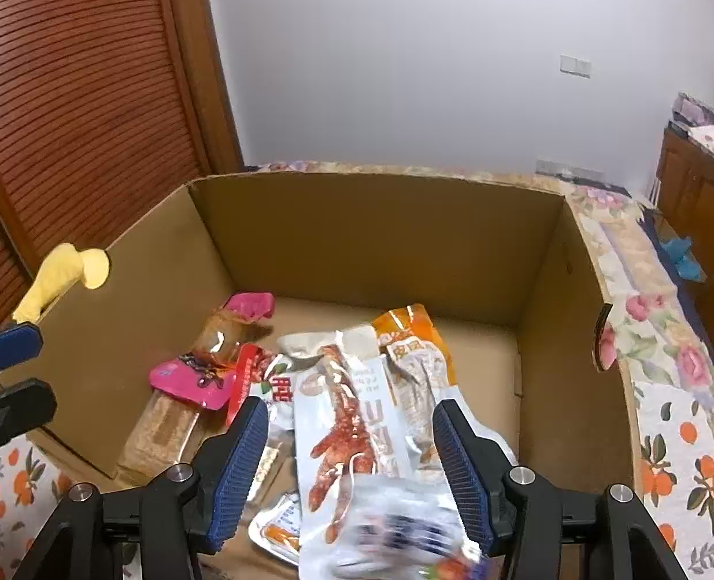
The spot at pixel x=580, y=369 is at a depth of 5in.
The camera depth at the spot at pixel x=337, y=385 is 9in.
Measured from the camera, the spot at pixel x=404, y=333 is 10in away.
Comparing the spot at pixel x=136, y=110 with the spot at pixel x=387, y=29, the nearer to the camera is the spot at pixel x=136, y=110.
